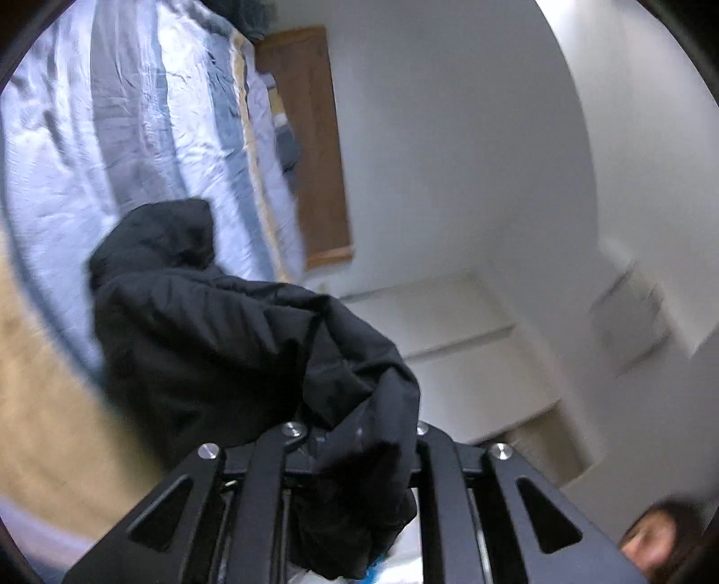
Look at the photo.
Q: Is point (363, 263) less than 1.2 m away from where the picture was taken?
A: no
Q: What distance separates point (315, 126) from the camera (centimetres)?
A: In this image, the depth of point (315, 126) is roughly 157.8 cm.
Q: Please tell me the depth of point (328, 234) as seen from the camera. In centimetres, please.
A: Along the camera's viewing axis, point (328, 234) is 219.1 cm out.
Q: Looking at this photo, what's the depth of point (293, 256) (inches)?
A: In this image, the depth of point (293, 256) is roughly 72.5 in.
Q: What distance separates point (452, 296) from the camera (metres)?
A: The distance between the lens and point (452, 296) is 2.733 m.
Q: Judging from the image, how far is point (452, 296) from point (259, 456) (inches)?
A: In the real scene, point (452, 296) and point (259, 456) are separated by 112.0 in, point to point.
